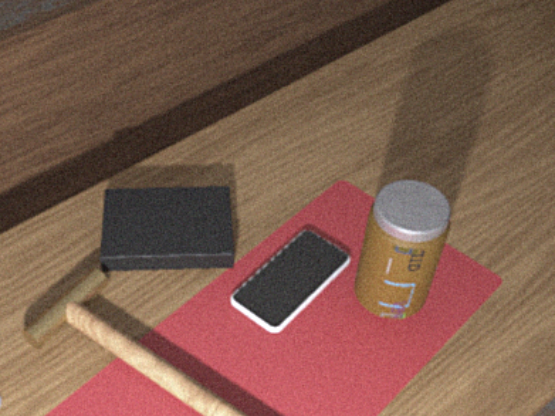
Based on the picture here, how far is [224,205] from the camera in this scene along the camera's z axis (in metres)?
0.989

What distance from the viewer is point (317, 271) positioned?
948 mm

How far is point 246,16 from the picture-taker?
4.082 feet

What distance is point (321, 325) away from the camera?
90.5cm

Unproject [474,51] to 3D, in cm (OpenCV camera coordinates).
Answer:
(30.1, -23.8, 128.3)

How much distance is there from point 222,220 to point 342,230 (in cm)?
15.2

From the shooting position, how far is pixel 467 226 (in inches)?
40.36

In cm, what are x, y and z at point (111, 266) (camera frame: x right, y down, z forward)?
(-19.4, 6.8, 93.2)

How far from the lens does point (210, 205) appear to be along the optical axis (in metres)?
0.987

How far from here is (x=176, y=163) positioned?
1.073m

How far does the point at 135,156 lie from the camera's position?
1254 mm

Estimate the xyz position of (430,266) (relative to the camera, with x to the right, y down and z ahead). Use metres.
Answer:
(0.160, 0.061, 0.857)

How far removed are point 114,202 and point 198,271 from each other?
0.138 meters

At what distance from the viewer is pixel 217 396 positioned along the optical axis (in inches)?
31.77

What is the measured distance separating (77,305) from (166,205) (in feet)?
0.586
